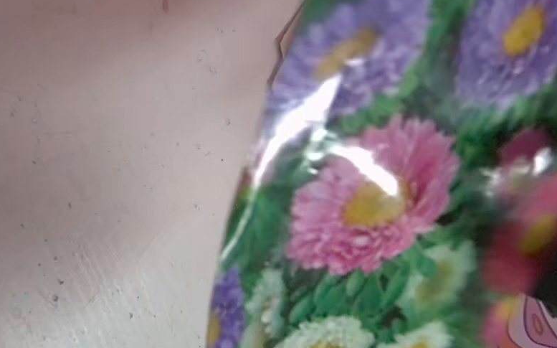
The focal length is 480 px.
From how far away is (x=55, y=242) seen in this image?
0.179 meters

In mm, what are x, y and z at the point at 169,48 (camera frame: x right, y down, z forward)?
(-57, -60, 243)

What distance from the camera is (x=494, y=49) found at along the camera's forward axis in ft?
0.283

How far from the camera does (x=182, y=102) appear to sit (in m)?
0.253

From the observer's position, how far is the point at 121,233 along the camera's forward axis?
0.211 meters

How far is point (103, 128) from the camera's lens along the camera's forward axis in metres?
0.202

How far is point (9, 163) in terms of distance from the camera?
0.162m

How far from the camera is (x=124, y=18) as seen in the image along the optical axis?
0.215 metres

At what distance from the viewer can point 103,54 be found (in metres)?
0.203

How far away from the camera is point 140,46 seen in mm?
224
